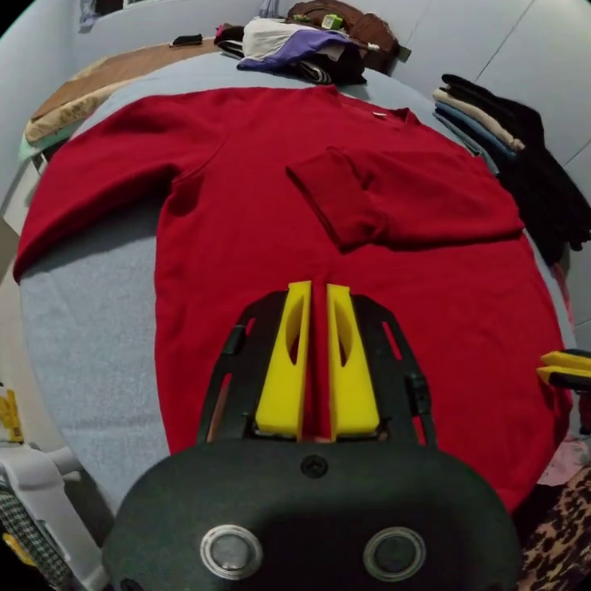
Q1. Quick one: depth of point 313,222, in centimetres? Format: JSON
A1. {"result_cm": 19.0}

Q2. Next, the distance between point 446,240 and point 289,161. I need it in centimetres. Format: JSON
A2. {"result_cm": 20.0}

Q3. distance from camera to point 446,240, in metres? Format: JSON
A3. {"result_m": 0.221}

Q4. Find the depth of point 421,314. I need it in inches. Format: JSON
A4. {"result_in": 7.0}

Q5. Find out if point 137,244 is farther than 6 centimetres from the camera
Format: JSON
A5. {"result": true}

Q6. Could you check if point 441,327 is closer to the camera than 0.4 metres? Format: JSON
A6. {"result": true}

